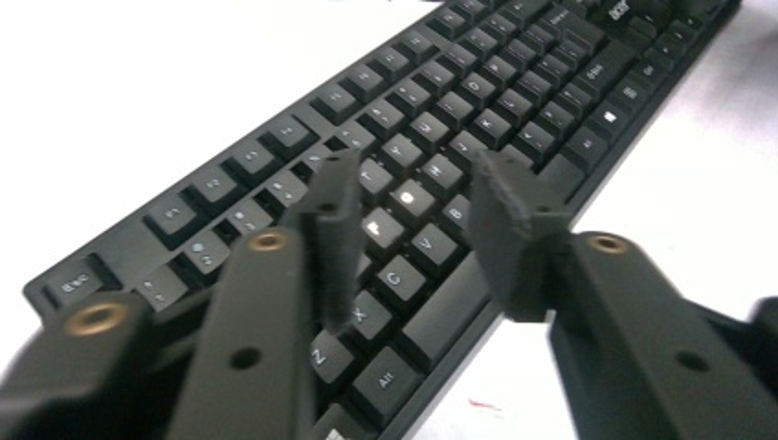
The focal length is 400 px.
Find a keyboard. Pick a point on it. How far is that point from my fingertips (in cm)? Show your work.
Where the fingertips would meet: pixel (406, 202), depth ≈ 10.8 cm
Keyboard: pixel (531, 79), depth ≈ 20.0 cm
Forward = object depth - fingertip depth = 20.0 - 10.8 = 9.2 cm
Right of the fingertips ≈ 6.7 cm
Down from the fingertips ≈ -6.6 cm
Total distance = sqrt(forward^2 + right^2 + down^2) = sqrt(9.2^2 + 6.7^2 + (-6.6)^2) = 13.2 cm
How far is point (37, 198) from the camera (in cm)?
16.9
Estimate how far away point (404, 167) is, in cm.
16.8
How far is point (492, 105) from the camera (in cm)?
19.2
